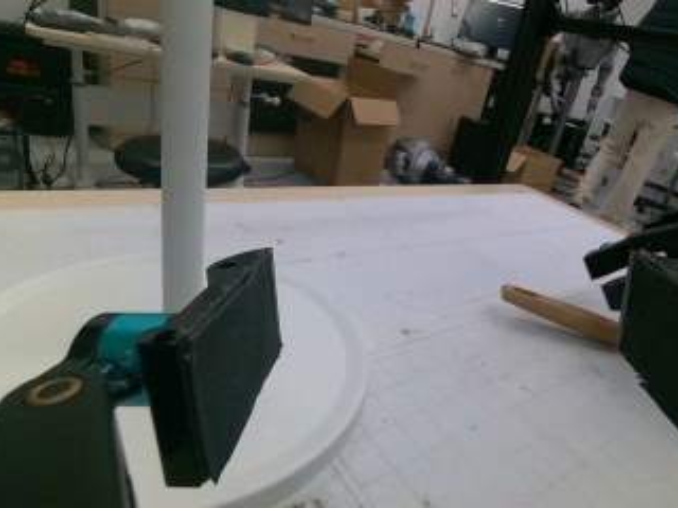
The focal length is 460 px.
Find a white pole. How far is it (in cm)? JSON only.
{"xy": [185, 229], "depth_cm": 21.3}
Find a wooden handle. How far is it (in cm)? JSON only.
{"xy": [583, 322], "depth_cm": 36.8}
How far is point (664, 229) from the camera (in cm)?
36.8
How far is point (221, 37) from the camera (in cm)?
159.6
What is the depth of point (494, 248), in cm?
51.8
